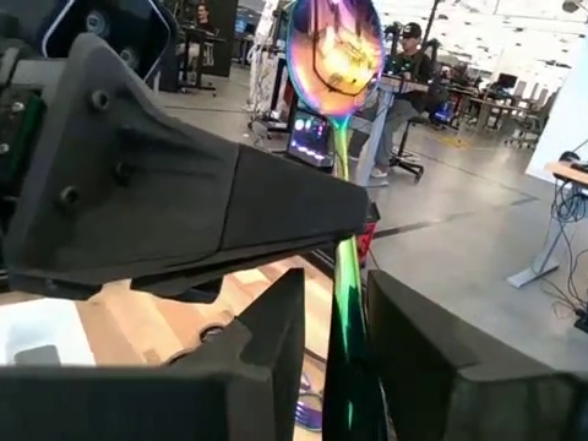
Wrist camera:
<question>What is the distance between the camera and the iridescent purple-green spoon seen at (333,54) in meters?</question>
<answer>0.122</answer>
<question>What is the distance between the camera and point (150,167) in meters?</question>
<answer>0.093</answer>
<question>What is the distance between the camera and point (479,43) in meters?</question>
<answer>4.766</answer>
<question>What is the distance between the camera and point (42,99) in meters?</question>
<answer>0.085</answer>
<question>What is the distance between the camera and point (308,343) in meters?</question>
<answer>0.497</answer>
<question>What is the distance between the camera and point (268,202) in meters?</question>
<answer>0.095</answer>
